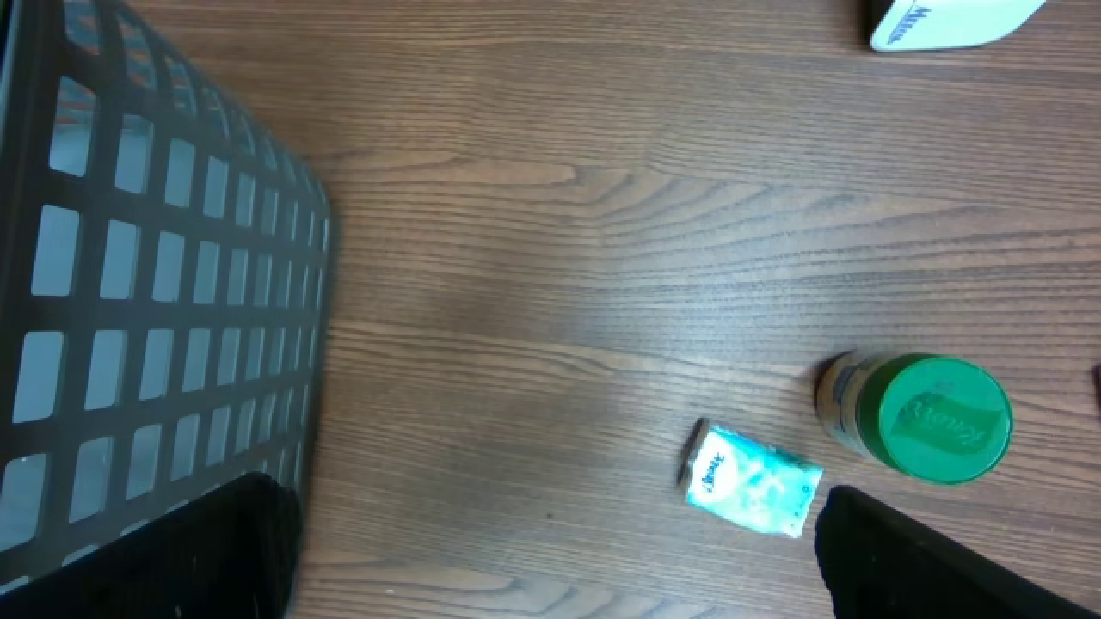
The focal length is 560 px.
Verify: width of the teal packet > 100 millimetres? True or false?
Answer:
false
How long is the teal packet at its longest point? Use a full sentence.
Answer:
From one end to the other, the teal packet is roughly 78 millimetres.
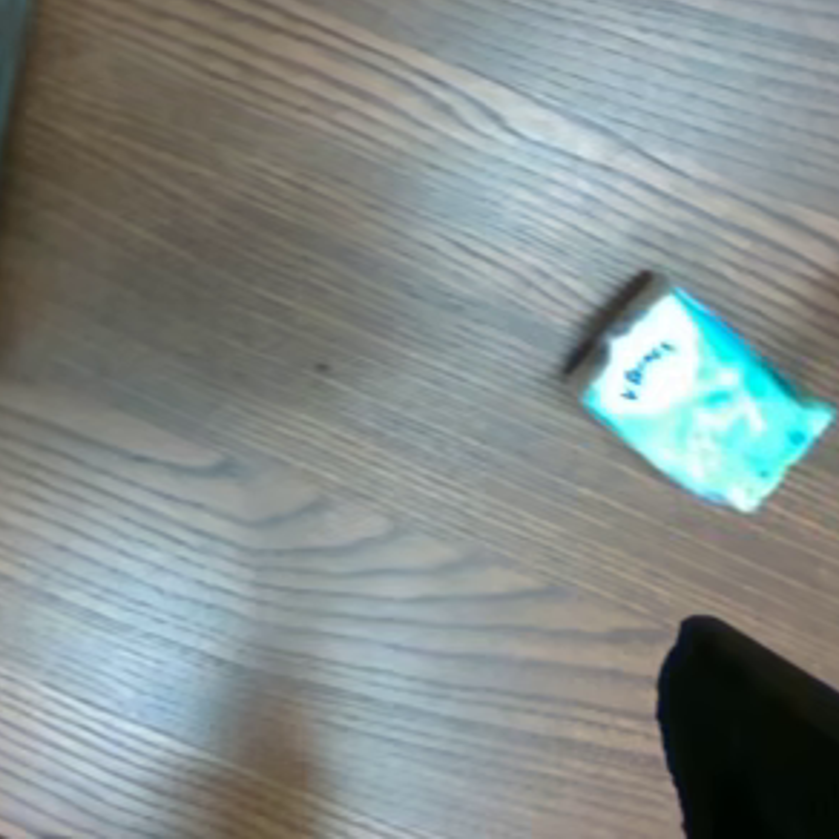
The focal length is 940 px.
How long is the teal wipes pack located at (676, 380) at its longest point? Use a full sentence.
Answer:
From one end to the other, the teal wipes pack located at (676, 380) is roughly 78 millimetres.
